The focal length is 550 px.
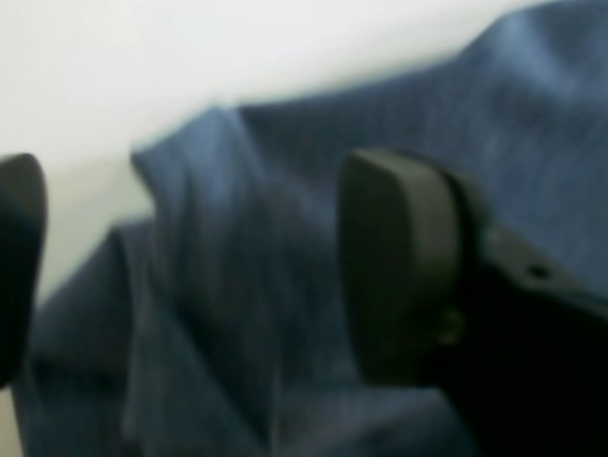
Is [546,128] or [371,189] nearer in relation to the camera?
[371,189]

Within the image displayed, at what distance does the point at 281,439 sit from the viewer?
149mm

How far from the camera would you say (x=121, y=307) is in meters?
0.16

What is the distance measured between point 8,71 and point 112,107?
0.04 meters

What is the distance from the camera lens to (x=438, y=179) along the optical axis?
84 mm

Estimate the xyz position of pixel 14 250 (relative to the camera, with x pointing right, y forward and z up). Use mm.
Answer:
(-51, 90, -4)

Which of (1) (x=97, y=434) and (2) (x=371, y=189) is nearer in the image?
(2) (x=371, y=189)

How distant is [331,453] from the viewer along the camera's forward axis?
152mm

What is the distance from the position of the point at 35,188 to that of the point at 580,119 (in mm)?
146

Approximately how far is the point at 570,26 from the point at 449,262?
12.6 centimetres

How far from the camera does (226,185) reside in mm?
143

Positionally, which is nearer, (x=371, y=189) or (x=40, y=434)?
(x=371, y=189)

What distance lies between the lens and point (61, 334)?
0.16m

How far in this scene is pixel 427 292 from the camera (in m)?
0.08

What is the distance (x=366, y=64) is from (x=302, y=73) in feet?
0.06

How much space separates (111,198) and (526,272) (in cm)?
12.3

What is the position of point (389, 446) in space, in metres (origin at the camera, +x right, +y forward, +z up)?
(0.022, 0.155, -0.059)

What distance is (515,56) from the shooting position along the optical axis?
0.17 meters

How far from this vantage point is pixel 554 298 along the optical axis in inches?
2.86

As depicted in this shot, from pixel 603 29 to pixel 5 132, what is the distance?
0.18 meters

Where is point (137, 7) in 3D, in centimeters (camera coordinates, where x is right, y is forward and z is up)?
(-5.3, 16.7, 7.0)
